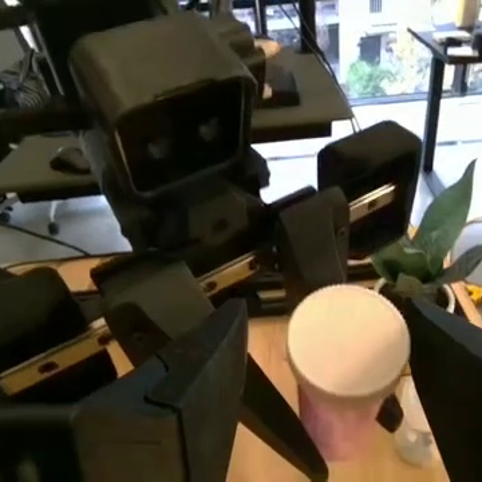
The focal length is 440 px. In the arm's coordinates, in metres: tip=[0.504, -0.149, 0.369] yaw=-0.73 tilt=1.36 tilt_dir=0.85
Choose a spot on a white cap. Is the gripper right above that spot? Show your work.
White cap: pixel (350, 339)
Where the gripper would land: (332, 316)
Offset right in the picture ≈ 0.003 m
Offset up in the picture ≈ -0.014 m
Picture right, in the arm's axes = (cos(yaw), sin(yaw)) = (cos(-0.73), sin(-0.73)) = (0.745, -0.667)
Picture up, in the arm's axes = (-sin(yaw), cos(yaw)) = (0.667, 0.745)
Move = offset right * picture right + offset up * picture up = 0.003 * (0.745, -0.667) + (-0.014) * (0.667, 0.745) = (-0.007, -0.012) m
New position = tip + move = (0.504, -0.149) + (-0.007, -0.012) = (0.497, -0.161) m
Length of the move = sqrt((-0.007)^2 + (-0.012)^2) = 0.014 m
Lined up (within 0.02 m)? 0.014 < 0.02, so yes
